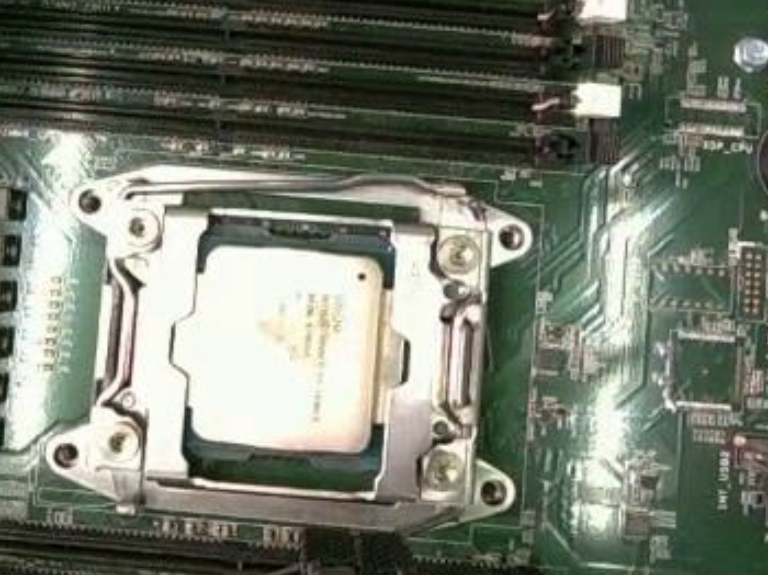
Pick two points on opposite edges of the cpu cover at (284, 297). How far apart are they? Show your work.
Real span ≈ 7.5 cm
Endpoints: (271, 518), (292, 176)
Span in pixels = √((292 − 271)² + (518 − 176)²) = 343 px
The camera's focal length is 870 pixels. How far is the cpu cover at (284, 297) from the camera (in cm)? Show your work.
Distance from the camera = focal length × real span / span in pixels = 870 × 7.5 / 343 = 19.0 cm
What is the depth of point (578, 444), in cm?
19.1
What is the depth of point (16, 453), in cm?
19.2
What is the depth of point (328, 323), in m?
0.185
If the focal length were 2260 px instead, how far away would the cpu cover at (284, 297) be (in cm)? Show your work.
Distance from the camera = focal length × real span / span in pixels = 2260 × 7.5 / 343 = 49.4 cm
